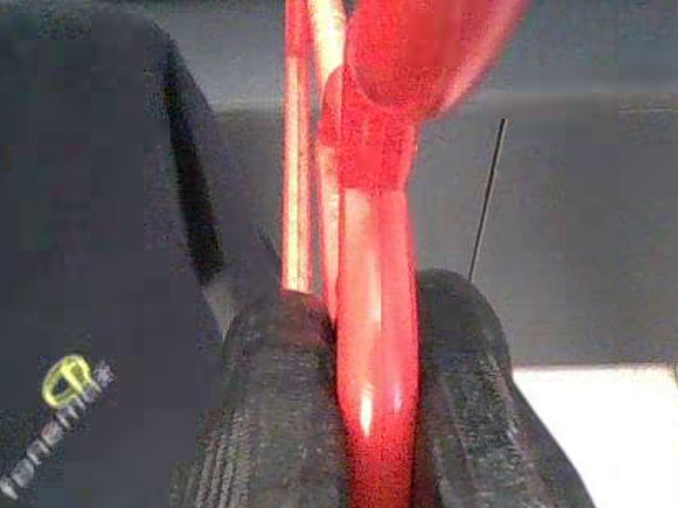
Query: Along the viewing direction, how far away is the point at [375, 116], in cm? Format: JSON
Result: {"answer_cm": 6.4}
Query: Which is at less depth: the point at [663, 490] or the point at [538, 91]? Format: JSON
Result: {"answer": "point at [538, 91]"}
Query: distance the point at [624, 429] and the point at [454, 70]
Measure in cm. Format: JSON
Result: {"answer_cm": 95.2}
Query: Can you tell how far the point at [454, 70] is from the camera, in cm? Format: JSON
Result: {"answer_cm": 6.1}
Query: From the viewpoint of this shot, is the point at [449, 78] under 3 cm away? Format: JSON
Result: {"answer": false}
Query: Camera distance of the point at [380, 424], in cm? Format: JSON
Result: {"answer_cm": 6.5}
